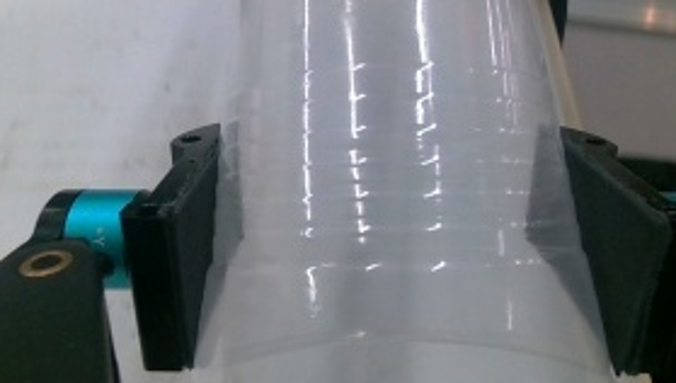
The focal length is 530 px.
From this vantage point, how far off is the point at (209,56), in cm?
27.5 cm
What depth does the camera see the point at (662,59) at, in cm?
116.6 cm
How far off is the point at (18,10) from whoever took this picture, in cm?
29.1 cm
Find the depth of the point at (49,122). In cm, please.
25.1 cm
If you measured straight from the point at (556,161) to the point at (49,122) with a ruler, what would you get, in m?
0.246 m
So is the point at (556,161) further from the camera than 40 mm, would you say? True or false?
true
